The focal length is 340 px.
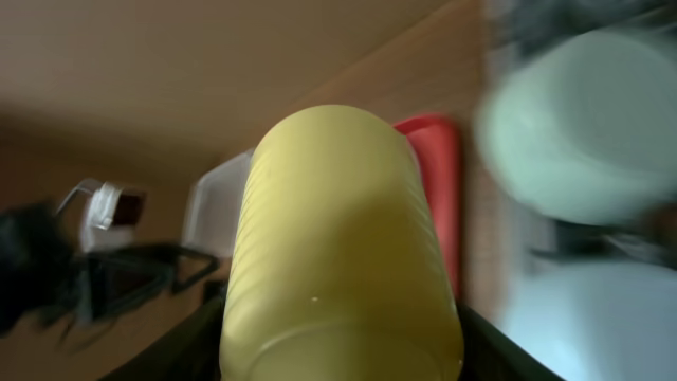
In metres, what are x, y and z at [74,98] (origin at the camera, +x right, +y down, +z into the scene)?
(-0.638, -0.222, 0.831)

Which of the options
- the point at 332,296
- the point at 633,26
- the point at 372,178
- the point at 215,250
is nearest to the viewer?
the point at 332,296

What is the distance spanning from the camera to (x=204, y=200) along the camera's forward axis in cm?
82.3

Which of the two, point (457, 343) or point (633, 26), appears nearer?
point (457, 343)

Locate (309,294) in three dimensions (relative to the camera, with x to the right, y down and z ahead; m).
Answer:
(-0.005, 0.021, 0.068)

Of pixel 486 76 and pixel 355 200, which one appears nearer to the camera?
pixel 355 200

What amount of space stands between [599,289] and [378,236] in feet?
0.466

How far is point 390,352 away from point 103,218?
0.370 m

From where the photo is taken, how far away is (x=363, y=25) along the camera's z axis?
1.666ft

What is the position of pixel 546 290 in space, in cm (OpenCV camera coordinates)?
(11.1, 5.3, 17.9)

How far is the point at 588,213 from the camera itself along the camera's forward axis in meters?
0.197

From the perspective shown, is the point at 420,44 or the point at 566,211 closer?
the point at 566,211

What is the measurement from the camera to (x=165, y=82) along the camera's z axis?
2.350ft

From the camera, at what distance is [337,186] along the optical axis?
0.084 m

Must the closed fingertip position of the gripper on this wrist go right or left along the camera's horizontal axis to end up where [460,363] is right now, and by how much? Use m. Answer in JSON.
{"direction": "right", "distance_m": 0.028}

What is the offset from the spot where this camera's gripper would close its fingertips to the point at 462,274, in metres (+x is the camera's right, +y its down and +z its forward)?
(0.129, 0.051, 0.249)

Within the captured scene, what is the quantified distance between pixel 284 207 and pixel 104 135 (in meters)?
1.179

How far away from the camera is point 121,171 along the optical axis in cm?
103.8

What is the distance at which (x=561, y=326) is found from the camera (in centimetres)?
15.6

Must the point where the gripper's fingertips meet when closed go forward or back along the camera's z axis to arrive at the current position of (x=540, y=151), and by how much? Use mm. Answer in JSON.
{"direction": "forward", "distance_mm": 93}

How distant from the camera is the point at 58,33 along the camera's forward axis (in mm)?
592

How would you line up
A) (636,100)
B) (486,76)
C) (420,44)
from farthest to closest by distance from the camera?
(420,44) → (486,76) → (636,100)

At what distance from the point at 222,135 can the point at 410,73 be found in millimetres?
651

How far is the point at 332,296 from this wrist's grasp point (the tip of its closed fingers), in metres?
0.031

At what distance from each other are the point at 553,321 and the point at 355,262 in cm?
14.1

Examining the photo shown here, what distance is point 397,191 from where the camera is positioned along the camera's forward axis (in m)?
0.090

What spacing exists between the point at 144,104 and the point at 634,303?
0.935m
